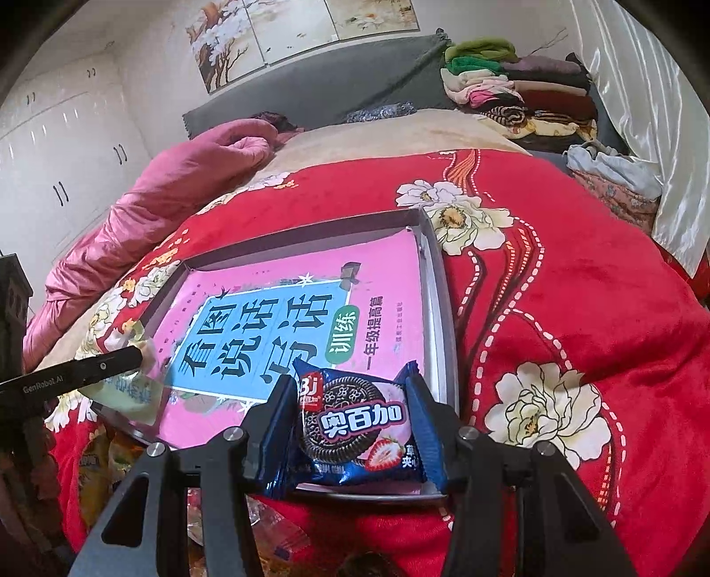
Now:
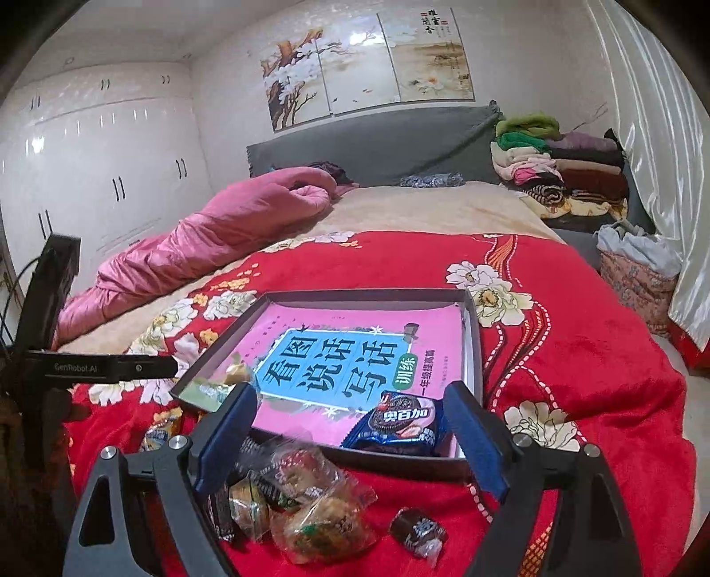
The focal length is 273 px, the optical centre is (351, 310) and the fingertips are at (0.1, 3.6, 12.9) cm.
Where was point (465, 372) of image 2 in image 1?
[430, 325]
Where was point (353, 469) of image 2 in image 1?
[279, 501]
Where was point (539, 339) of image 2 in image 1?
[533, 266]
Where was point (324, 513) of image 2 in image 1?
out of view
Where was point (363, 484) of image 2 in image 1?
[289, 522]
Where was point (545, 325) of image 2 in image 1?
[536, 246]
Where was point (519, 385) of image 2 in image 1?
[514, 340]
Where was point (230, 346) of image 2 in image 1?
[147, 334]
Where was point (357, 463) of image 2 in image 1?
[286, 493]
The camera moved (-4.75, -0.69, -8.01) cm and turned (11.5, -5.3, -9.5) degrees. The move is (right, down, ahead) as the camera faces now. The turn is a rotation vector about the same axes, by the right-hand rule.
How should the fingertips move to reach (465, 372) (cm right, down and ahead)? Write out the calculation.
In image 1: (430, 325)
Lens distortion: too large to triangulate
Estimated depth: about 23.6 cm
Right of the camera: about 10.7 cm
Down from the camera: about 5.8 cm
From the fingertips = (right, down, depth) - fingertips = (10.7, 5.8, 23.6) - (0.1, 3.6, 12.9) = (10.6, 2.2, 10.7) cm
If I closed now, would that point be between the fingertips? no
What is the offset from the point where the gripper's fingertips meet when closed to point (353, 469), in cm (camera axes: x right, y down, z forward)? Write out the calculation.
In image 1: (279, 501)
Lens distortion: too large to triangulate
Estimated depth: about 17.4 cm
Right of the camera: about 0.1 cm
Down from the camera: about 11.5 cm
From the fingertips = (right, down, depth) - fingertips = (0.1, 11.5, 17.4) - (0.1, 3.6, 12.9) = (0.0, 7.9, 4.5) cm
If I closed now, would that point be between the fingertips? no
